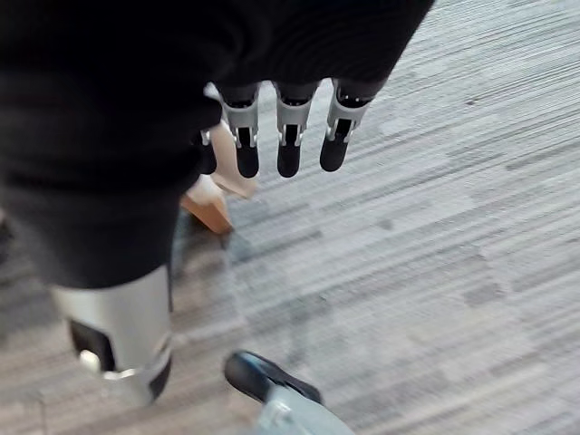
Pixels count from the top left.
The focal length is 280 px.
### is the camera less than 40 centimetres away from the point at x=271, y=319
nope

